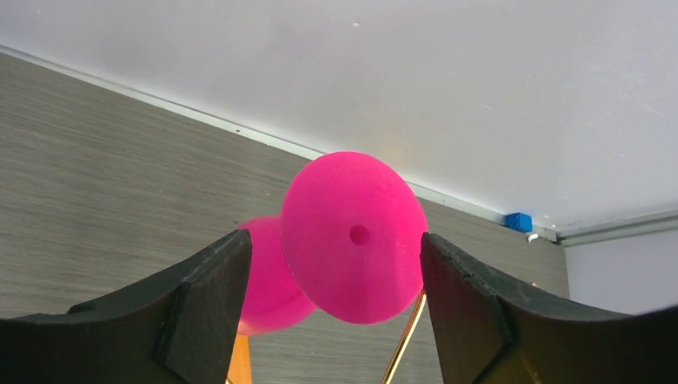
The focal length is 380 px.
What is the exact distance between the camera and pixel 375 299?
15.5 cm

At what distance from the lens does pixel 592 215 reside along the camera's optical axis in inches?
28.88

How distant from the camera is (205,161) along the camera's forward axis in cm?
48.4

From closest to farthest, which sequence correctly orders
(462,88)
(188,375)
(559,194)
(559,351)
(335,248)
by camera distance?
(559,351) < (188,375) < (335,248) < (462,88) < (559,194)

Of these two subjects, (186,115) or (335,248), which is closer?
(335,248)

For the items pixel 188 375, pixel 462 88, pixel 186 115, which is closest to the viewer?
pixel 188 375

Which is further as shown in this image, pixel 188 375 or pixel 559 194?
pixel 559 194

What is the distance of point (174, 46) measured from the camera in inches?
15.96

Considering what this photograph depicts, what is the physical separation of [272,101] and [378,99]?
0.135m

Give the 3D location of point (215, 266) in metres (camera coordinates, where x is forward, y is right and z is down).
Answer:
(0.109, -0.036, 0.022)

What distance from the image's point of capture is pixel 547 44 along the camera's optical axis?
358 mm

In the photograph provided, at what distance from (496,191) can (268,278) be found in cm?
56.2

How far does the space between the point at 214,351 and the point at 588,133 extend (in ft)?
1.744

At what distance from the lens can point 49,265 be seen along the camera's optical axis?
0.375 metres

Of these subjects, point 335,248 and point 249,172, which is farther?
point 249,172

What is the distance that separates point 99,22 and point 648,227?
0.926 meters

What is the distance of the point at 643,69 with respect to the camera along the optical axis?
373 mm

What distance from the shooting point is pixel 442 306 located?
0.388 feet

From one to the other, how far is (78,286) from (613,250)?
91.3cm

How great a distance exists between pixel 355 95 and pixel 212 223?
236 millimetres

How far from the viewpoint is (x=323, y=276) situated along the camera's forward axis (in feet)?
0.485

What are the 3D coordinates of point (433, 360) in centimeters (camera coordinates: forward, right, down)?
(56.8, 14.4, 25.7)

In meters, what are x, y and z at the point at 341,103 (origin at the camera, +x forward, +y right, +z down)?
(0.474, 0.003, -0.111)
